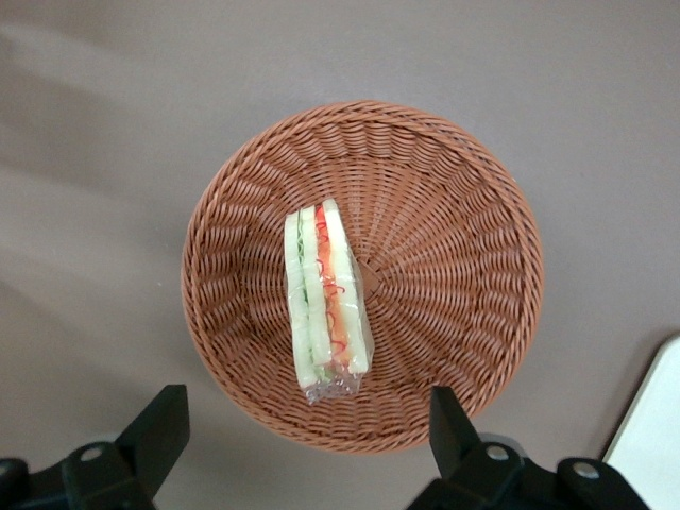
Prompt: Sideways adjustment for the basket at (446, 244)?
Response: About 10.5 centimeters right.

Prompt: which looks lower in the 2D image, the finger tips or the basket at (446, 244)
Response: The finger tips are lower in the 2D image.

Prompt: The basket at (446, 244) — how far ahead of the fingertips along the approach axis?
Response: The basket at (446, 244) is 20.6 centimeters ahead.

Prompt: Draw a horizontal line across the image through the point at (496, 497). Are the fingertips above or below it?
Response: The fingertips appear above the point at (496, 497) in the image.

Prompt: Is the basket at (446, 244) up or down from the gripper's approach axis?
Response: Shift up.

